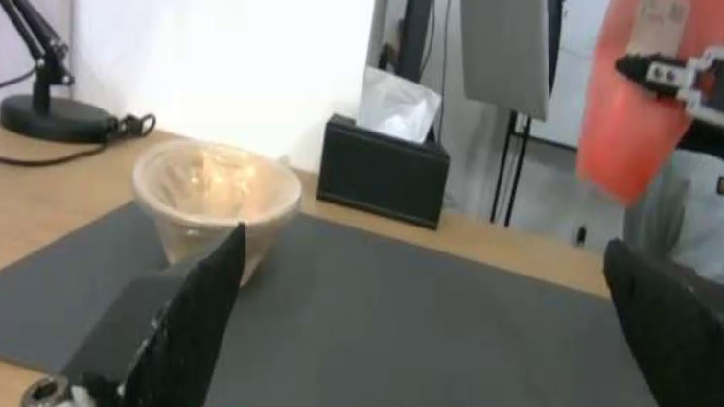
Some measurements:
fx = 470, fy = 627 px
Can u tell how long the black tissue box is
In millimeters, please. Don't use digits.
one hundred ninety-one millimetres
